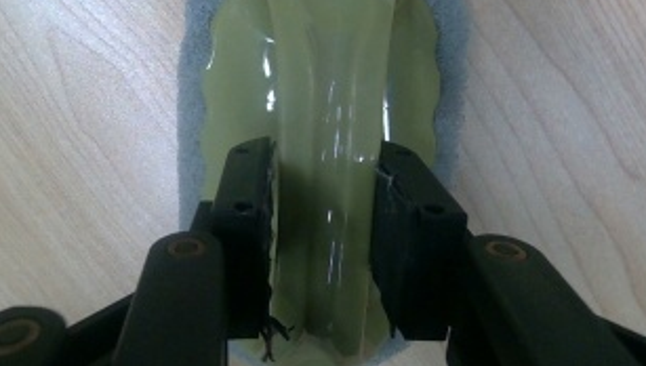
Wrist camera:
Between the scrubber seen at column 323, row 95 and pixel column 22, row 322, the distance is 63 mm.
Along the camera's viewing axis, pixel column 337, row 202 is 93 mm out.
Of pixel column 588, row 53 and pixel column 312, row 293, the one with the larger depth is pixel column 588, row 53.
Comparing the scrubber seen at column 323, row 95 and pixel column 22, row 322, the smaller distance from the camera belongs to pixel column 22, row 322.
